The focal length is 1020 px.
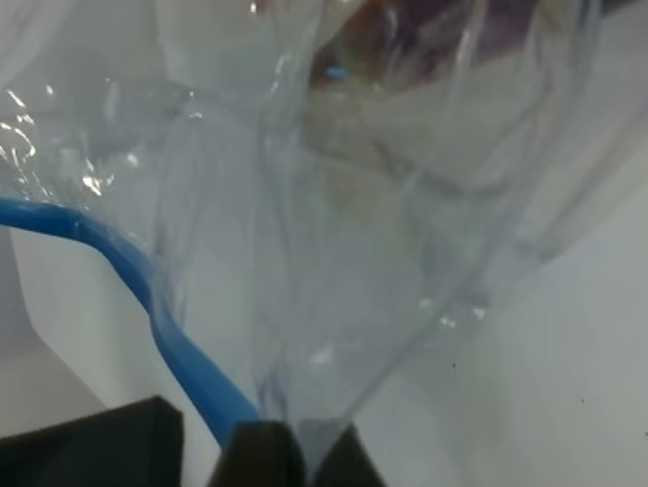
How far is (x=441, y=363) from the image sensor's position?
1.074ft

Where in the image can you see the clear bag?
(394, 77)

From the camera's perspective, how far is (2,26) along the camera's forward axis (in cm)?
61.1

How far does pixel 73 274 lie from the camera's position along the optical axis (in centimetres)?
62.3

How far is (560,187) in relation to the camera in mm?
268

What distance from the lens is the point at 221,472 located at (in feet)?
0.334

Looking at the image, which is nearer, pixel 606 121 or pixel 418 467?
pixel 606 121

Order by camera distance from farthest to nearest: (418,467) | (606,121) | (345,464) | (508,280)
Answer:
1. (418,467)
2. (508,280)
3. (606,121)
4. (345,464)

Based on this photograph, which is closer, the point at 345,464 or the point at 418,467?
the point at 345,464

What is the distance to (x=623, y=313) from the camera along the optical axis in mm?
260

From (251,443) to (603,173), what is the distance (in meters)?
0.170

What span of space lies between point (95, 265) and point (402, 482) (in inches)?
11.05

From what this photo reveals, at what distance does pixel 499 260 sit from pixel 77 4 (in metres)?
0.290

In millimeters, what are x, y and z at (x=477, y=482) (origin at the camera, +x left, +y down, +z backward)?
(-48, 75, -328)

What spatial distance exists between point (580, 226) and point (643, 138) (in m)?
0.031

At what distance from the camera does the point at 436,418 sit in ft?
1.108

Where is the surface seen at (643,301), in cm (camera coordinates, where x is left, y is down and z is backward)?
(-7.7, 1.4, -25.4)

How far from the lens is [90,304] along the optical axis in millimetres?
613
